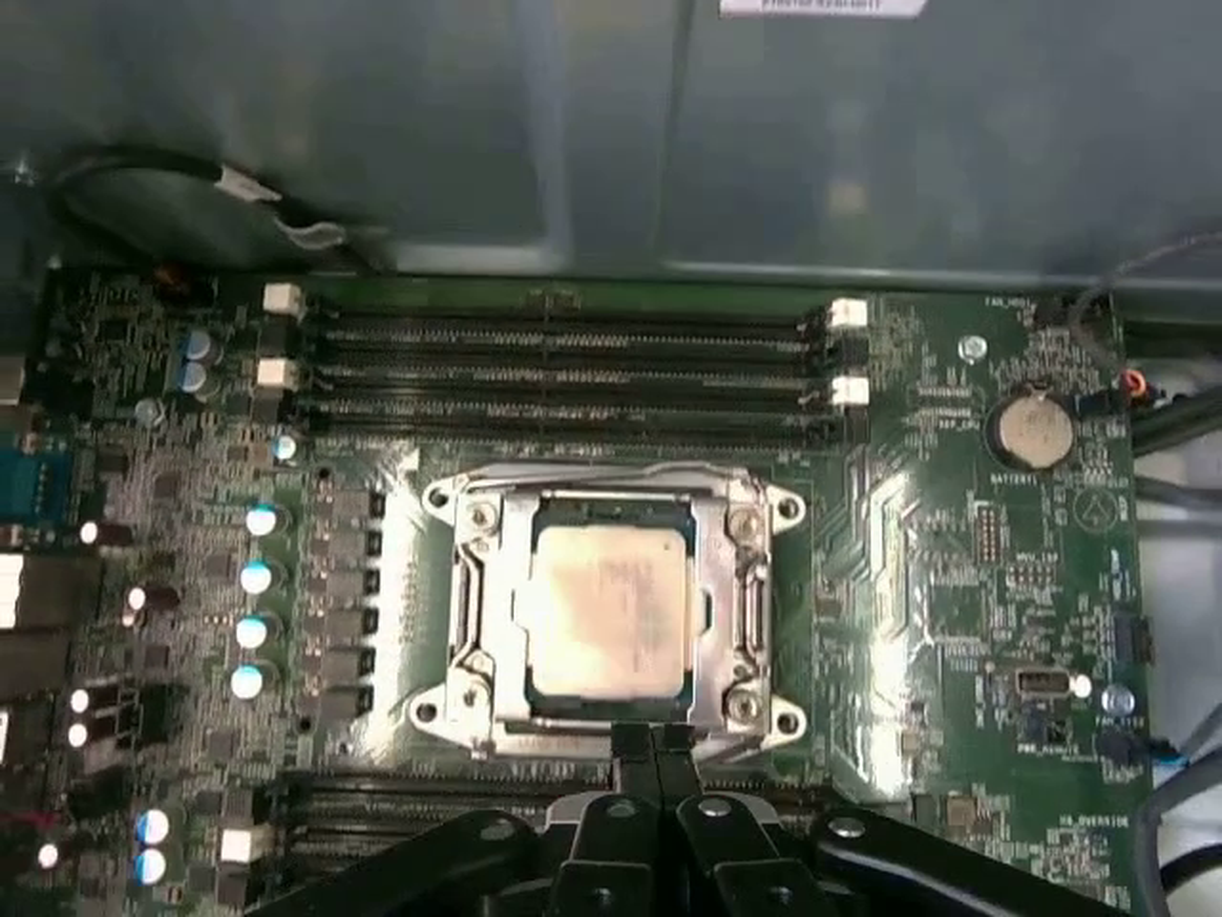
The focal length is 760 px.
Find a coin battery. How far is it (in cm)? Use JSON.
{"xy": [1028, 426], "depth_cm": 20.2}
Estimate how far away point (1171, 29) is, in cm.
11.3
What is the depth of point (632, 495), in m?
0.201
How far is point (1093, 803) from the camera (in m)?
0.194
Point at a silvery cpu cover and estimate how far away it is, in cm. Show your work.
Position in the image: (739, 598)
Endpoints: (448, 601), (771, 616)
Apparent size = √((771 − 448)² + (616 − 601)²) = 323 px
Physical size ≈ 8.3 cm
Distance from the camera = focal length × physical size ÷ apparent size = 760 × 8.3 ÷ 323 = 19.5 cm
